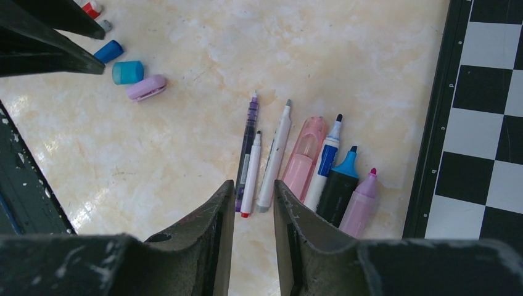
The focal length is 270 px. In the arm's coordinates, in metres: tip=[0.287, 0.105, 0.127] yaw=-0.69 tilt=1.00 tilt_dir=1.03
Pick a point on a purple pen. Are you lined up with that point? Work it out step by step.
Purple pen: at (249, 132)
Where the gripper would land if lowered vertically: (283, 184)
Error right in the image ≈ -0.033 m
Error up in the image ≈ 0.051 m
Image right, in the arm's axes = (cos(yaw), sin(yaw)) = (cos(-0.69), sin(-0.69)) = (0.771, -0.637)
Image up, in the arm's axes = (-sin(yaw), cos(yaw)) = (0.637, 0.771)
Move = error right × image right + error up × image up = -0.033 × (0.771, -0.637) + 0.051 × (0.637, 0.771) = (0.007, 0.060) m
Target = tip + move = (0.287, 0.105) + (0.007, 0.060) = (0.294, 0.165) m
Distance to move = √(0.007² + 0.060²) = 0.060 m
Lined up (within 0.02 m)? 0.060 ≥ 0.02, so no
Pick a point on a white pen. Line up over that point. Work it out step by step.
White pen: at (264, 201)
Where the gripper would land if lowered vertically: (283, 184)
Error right in the image ≈ -0.017 m
Error up in the image ≈ -0.017 m
Image right, in the arm's axes = (cos(yaw), sin(yaw)) = (cos(-0.69), sin(-0.69)) = (0.771, -0.637)
Image up, in the arm's axes = (-sin(yaw), cos(yaw)) = (0.637, 0.771)
Move = error right × image right + error up × image up = -0.017 × (0.771, -0.637) + (-0.017) × (0.637, 0.771) = (-0.024, -0.002) m
Target = tip + move = (0.287, 0.105) + (-0.024, -0.002) = (0.263, 0.103) m
Distance to move = √((-0.024)² + (-0.002)²) = 0.024 m
Lined up before moving (within 0.02 m)? 0.024 ≥ 0.02, so no
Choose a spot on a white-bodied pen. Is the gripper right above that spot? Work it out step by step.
White-bodied pen: at (331, 142)
Where the gripper would land if lowered vertically: (283, 184)
Error right in the image ≈ 0.046 m
Error up in the image ≈ 0.038 m
Image right, in the arm's axes = (cos(yaw), sin(yaw)) = (cos(-0.69), sin(-0.69)) = (0.771, -0.637)
Image up, in the arm's axes = (-sin(yaw), cos(yaw)) = (0.637, 0.771)
Move = error right × image right + error up × image up = 0.046 × (0.771, -0.637) + 0.038 × (0.637, 0.771) = (0.060, 0.000) m
Target = tip + move = (0.287, 0.105) + (0.060, 0.000) = (0.347, 0.105) m
Distance to move = √(0.060² + 0.000²) = 0.060 m
Lined up (within 0.02 m)? 0.060 ≥ 0.02, so no
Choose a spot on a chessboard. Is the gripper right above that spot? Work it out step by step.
Chessboard: at (465, 206)
Where the gripper would land if lowered vertically: (283, 184)
Error right in the image ≈ 0.146 m
Error up in the image ≈ -0.016 m
Image right, in the arm's axes = (cos(yaw), sin(yaw)) = (cos(-0.69), sin(-0.69)) = (0.771, -0.637)
Image up, in the arm's axes = (-sin(yaw), cos(yaw)) = (0.637, 0.771)
Move = error right × image right + error up × image up = 0.146 × (0.771, -0.637) + (-0.016) × (0.637, 0.771) = (0.102, -0.105) m
Target = tip + move = (0.287, 0.105) + (0.102, -0.105) = (0.389, 0.000) m
Distance to move = √(0.102² + (-0.105)²) = 0.146 m
Lined up (within 0.02 m)? 0.146 ≥ 0.02, so no
